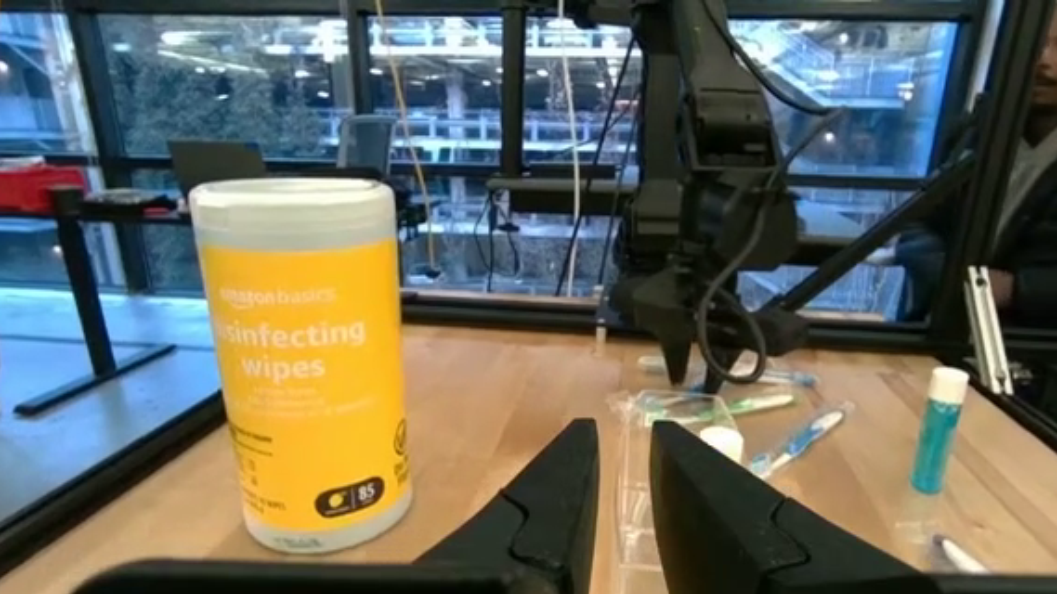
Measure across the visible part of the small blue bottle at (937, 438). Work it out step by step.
Physical size ~ 9.5 cm
Opposite edges: (926, 492), (952, 368)
Size in pixels = sqrt((952 - 926)**2 + (492 - 368)**2) = 127 px
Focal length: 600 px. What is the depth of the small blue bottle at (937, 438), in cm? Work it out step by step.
Distance = focal length * physical size / size in pixels = 600 * 9.5 / 127 = 44.9 cm
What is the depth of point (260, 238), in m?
0.297
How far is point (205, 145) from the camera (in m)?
2.159
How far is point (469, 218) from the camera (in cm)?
344.9
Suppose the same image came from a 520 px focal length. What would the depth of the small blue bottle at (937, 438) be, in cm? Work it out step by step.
Distance = focal length * physical size / size in pixels = 520 * 9.5 / 127 = 38.9 cm
